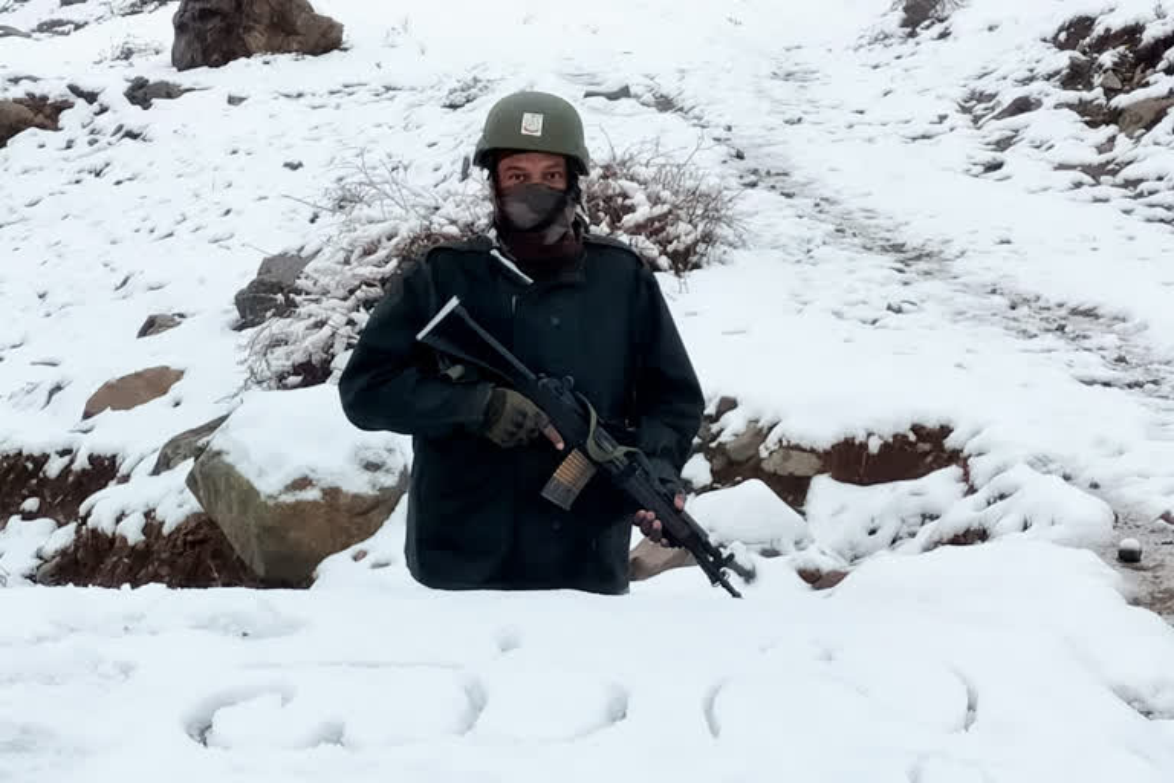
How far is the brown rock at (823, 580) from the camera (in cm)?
357.6
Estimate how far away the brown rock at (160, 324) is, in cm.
660.5
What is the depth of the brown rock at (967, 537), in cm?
352.9
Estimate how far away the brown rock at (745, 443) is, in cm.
443.0
